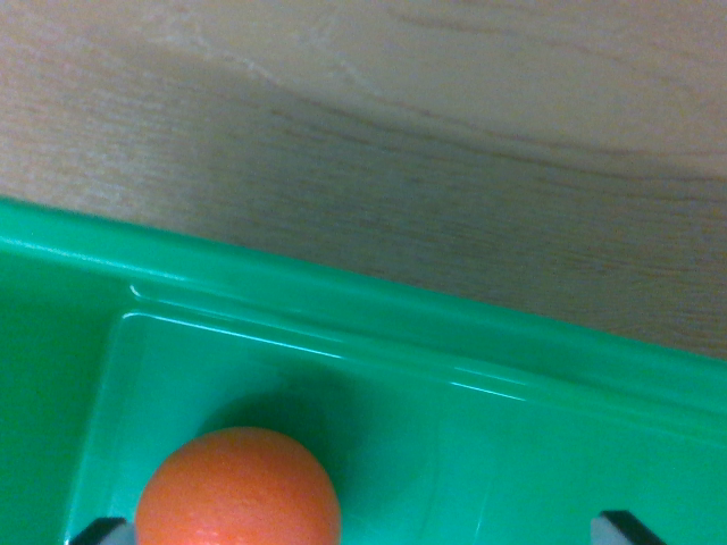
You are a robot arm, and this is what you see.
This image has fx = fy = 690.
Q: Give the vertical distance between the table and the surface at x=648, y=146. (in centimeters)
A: 0.0 centimeters
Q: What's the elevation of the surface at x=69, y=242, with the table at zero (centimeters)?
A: 13.2 centimeters
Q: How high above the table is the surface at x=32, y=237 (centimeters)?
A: 13.2 centimeters
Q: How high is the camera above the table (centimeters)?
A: 29.3 centimeters
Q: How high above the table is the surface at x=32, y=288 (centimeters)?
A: 6.1 centimeters
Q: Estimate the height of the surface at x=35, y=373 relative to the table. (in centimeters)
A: 4.5 centimeters
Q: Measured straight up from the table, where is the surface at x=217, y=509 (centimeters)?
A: 7.1 centimeters
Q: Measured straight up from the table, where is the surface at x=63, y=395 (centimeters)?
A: 2.3 centimeters
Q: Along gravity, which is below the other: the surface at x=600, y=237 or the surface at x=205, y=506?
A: The surface at x=600, y=237
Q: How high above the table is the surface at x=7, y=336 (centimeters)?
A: 6.5 centimeters
